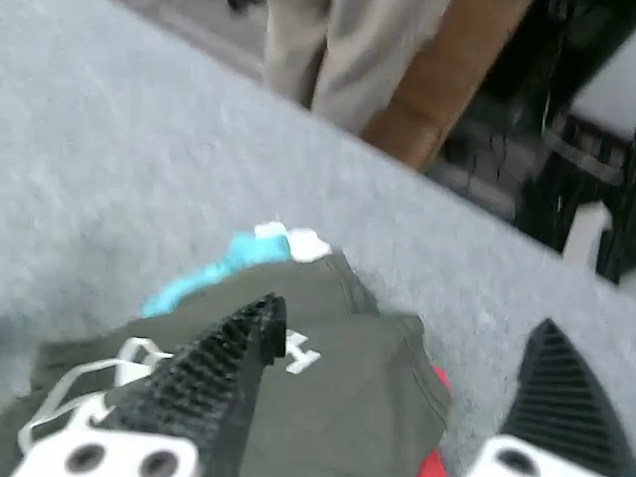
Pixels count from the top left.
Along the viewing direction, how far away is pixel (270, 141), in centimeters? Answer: 45.7 centimeters
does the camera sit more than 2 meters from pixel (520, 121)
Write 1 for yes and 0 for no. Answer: 0
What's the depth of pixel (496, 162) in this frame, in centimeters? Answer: 132.4 centimeters
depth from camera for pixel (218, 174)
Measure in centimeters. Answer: 43.4 centimeters
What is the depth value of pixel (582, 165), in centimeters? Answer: 125.8 centimeters
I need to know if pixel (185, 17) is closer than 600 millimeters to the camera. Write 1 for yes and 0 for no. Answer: 0
